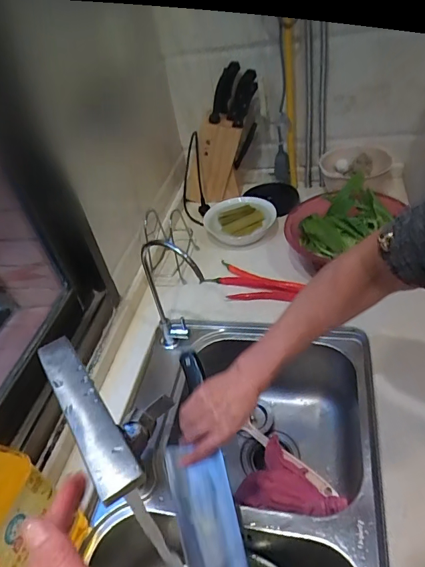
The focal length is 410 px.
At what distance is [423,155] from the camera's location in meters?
1.063

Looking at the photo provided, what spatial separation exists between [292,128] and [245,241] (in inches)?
13.54

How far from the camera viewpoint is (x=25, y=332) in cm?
91.1

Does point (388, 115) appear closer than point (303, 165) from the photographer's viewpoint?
Yes

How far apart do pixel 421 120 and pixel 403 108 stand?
7.1cm

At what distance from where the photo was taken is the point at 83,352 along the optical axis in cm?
75.3

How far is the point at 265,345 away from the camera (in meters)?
0.542

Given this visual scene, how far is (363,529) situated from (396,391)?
0.216m

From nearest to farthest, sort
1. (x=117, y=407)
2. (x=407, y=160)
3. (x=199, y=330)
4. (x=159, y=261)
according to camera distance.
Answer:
(x=117, y=407)
(x=199, y=330)
(x=159, y=261)
(x=407, y=160)

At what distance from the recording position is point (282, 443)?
0.822m

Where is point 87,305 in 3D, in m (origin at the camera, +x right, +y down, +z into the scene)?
(-0.252, 0.044, 0.832)

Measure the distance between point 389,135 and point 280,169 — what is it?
11.40 inches

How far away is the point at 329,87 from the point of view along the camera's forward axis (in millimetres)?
1017

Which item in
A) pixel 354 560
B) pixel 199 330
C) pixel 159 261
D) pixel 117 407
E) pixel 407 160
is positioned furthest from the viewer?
pixel 407 160

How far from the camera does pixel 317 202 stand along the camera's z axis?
947mm

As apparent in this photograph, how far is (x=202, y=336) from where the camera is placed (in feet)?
2.726

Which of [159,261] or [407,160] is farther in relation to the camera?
[407,160]

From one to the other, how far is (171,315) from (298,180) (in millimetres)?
564

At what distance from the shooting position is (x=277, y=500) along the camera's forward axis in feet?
2.339

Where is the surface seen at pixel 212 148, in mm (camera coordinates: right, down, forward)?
(1, -346, 1058)

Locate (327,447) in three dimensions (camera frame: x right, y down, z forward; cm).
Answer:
(22.2, 31.7, 79.9)

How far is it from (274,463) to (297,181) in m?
0.749

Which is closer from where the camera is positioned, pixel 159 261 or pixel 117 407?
pixel 117 407
